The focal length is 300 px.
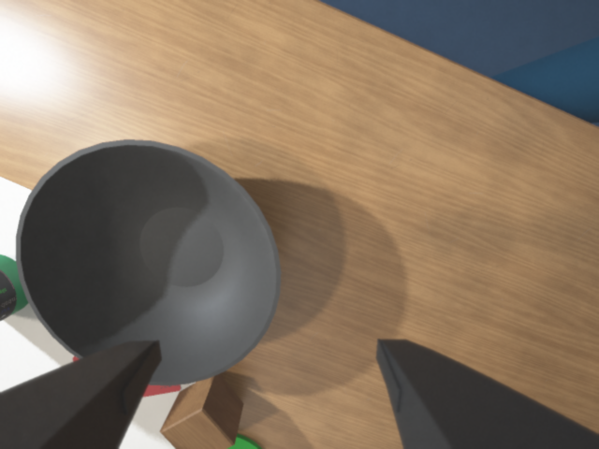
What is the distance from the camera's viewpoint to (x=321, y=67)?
21.3 centimetres

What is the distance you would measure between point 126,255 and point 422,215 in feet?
0.78

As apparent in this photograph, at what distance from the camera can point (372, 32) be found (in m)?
0.21

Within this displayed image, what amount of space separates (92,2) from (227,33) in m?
0.09

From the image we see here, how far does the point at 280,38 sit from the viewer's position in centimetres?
20.8

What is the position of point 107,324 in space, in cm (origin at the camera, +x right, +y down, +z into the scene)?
(-14.3, 7.4, 22.5)

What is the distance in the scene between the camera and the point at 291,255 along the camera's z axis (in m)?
0.25

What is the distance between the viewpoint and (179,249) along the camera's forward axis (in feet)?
0.79

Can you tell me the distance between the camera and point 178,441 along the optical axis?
0.784 ft

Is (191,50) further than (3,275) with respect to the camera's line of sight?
No

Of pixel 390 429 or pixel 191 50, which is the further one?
pixel 390 429

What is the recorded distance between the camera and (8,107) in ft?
0.72

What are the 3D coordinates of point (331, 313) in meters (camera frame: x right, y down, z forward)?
(0.028, 0.077, 0.260)

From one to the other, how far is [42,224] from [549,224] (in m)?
0.37

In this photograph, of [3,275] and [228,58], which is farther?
[3,275]

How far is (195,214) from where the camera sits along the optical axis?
0.767 feet

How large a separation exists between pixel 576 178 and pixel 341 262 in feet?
0.62
